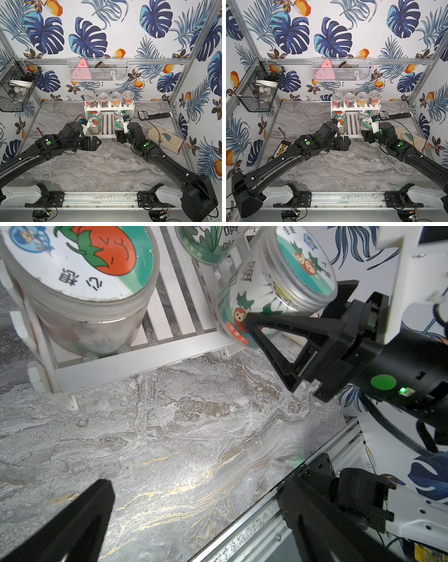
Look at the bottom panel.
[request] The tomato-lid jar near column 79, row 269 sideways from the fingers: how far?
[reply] left: 6.4 cm
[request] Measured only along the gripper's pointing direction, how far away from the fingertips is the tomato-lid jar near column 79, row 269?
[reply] approx. 5.4 cm
